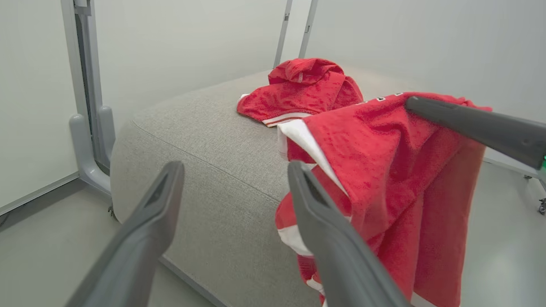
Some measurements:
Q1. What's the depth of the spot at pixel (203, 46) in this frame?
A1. roughly 96.1 centimetres

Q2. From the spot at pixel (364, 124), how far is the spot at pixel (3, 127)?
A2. roughly 68.4 centimetres

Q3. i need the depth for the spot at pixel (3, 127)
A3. roughly 49.4 centimetres

